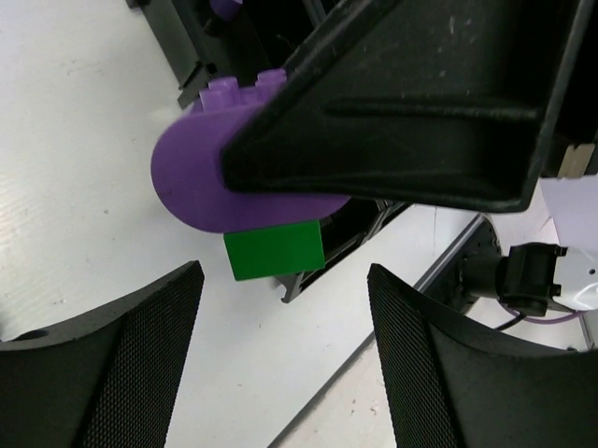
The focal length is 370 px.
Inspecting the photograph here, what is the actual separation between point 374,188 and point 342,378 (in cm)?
37.9

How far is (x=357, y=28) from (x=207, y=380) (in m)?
0.330

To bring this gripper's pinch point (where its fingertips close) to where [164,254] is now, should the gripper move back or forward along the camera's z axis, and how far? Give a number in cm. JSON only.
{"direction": "forward", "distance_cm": 16.6}

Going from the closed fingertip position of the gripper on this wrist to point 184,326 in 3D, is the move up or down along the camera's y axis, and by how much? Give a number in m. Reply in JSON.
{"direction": "down", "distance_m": 0.019}

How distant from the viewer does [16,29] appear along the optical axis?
0.854ft

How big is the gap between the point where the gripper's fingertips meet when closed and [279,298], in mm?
237

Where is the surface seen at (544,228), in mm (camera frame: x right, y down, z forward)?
(476, 3, 699)

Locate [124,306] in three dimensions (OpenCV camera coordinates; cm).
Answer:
(-4.8, 2.2, 10.0)

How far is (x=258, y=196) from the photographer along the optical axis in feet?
0.357

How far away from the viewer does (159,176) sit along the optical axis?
0.105 meters

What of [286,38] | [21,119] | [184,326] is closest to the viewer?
[184,326]

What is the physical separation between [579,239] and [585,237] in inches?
0.43

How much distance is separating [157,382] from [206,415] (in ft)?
0.867

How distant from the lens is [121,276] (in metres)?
0.296

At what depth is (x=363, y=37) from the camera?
0.268ft

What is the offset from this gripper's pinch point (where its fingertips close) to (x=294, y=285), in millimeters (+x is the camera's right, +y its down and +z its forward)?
(3, 34, 174)

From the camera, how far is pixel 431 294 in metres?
0.499

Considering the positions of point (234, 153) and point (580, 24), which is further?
point (234, 153)

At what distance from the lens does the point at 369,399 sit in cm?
44.3

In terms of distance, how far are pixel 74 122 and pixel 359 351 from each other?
374 millimetres

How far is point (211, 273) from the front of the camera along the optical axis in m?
0.339

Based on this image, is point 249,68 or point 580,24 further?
point 249,68

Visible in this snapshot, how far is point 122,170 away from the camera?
0.976ft

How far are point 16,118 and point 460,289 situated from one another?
545 millimetres

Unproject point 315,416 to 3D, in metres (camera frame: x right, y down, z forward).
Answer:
(0.019, 0.209, 0.398)

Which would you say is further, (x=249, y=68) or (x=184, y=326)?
(x=249, y=68)

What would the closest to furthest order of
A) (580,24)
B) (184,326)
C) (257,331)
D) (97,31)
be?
1. (580,24)
2. (184,326)
3. (97,31)
4. (257,331)
